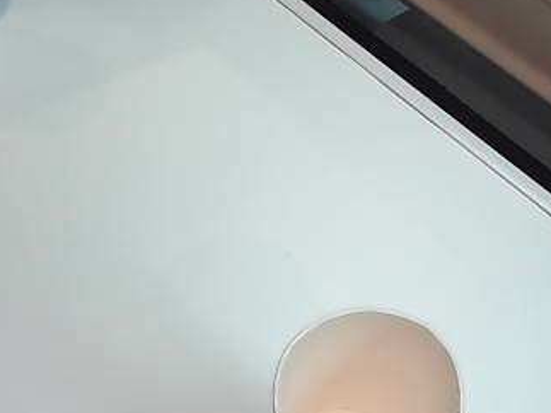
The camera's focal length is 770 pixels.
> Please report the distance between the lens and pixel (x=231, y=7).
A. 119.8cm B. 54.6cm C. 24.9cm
B.
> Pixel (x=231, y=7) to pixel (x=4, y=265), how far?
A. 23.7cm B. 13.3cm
A.
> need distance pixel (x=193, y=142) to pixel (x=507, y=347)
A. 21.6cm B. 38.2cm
A.
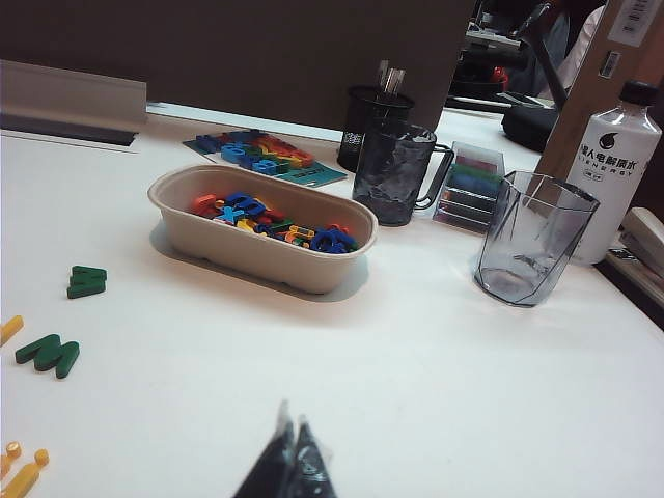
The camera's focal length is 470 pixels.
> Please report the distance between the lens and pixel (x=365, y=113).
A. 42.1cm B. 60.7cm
B.
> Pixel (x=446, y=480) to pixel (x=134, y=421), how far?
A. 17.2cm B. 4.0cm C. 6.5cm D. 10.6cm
A.
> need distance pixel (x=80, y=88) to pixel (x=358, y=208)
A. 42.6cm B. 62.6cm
A.
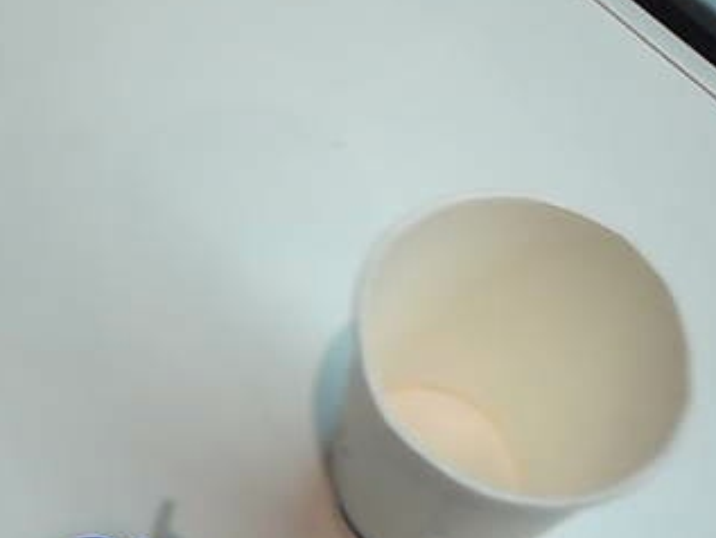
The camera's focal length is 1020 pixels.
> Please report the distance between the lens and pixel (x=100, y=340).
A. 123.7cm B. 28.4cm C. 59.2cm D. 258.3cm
B.
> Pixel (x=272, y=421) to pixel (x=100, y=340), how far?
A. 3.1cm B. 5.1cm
B.
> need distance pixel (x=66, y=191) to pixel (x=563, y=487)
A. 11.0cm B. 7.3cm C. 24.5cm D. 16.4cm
D.
